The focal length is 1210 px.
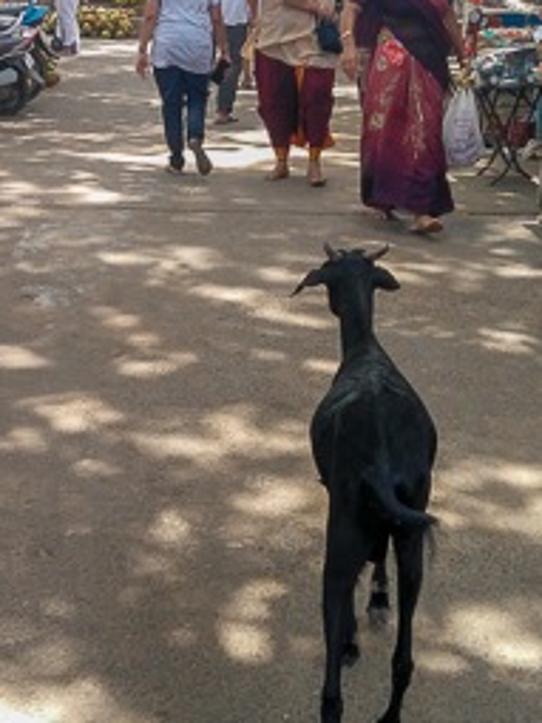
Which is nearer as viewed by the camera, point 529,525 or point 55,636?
point 55,636

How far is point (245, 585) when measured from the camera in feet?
10.3

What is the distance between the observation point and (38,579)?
3.08 meters

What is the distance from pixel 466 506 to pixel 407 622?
4.23 ft

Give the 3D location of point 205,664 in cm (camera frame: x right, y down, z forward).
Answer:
(-15, 69, 277)

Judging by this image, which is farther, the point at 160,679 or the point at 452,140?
the point at 452,140

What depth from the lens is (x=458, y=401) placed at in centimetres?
448

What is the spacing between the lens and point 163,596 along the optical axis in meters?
3.04

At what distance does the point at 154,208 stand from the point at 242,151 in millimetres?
2485

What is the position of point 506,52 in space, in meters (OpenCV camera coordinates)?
(1.66, -2.20, 8.69)

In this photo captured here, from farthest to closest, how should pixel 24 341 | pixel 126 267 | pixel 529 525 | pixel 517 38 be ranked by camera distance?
pixel 517 38, pixel 126 267, pixel 24 341, pixel 529 525

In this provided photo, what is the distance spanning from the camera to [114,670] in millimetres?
2716

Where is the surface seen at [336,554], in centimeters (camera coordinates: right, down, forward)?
(11, 34, 218)

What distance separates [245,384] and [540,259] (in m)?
2.59

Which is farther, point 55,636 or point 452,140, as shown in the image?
point 452,140

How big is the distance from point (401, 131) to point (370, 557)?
4.86 metres

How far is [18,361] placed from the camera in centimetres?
470

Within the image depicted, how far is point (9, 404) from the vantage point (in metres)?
4.25

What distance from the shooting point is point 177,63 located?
825 centimetres

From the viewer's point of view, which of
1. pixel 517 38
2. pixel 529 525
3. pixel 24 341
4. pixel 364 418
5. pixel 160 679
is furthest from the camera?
pixel 517 38

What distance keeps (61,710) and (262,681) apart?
1.50 feet

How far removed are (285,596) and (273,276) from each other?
3111 millimetres

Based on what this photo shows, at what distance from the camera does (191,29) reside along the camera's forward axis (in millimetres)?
8193
